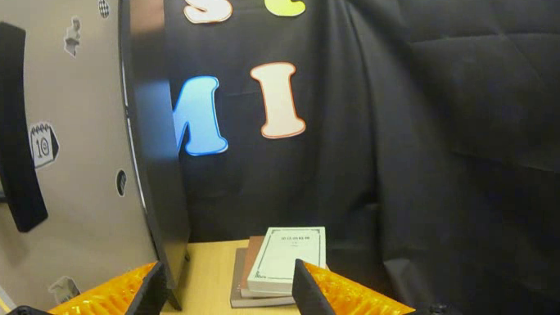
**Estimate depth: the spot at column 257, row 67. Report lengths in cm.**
80.1

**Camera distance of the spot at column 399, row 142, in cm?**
74.4

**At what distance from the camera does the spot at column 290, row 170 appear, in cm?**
84.4

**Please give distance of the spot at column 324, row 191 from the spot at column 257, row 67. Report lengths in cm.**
51.1

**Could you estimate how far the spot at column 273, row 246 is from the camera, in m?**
0.581

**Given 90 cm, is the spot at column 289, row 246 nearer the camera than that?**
Yep.

